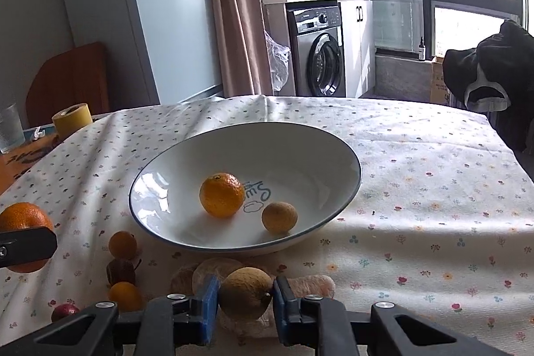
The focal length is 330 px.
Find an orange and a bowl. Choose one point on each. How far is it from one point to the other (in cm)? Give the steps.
Orange: pixel (222, 193), depth: about 27.5 cm
Bowl: pixel (303, 166), depth: about 32.2 cm
Difference in the image plane: about 8.2 cm
Depth difference = 32.2 - 27.5 = 4.7 cm
Distance = sqrt(difference in the image plane^2 + depth difference^2) = sqrt(8.2^2 + 4.7^2) = 9.5 cm
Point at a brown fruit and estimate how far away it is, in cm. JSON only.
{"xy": [121, 246], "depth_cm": 25.9}
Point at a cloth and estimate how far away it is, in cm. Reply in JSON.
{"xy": [446, 231], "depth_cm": 22.7}
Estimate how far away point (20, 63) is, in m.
1.037
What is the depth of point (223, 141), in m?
0.363
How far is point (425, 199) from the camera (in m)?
0.273
